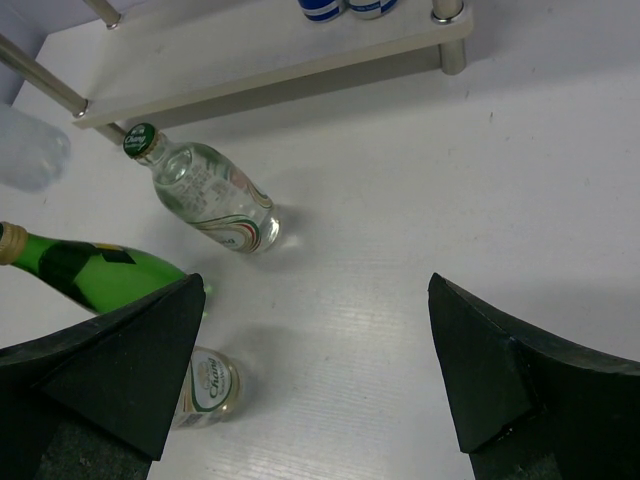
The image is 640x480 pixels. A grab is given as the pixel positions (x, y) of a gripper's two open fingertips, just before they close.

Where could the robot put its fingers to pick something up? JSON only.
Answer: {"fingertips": [[153, 202], [192, 121]]}

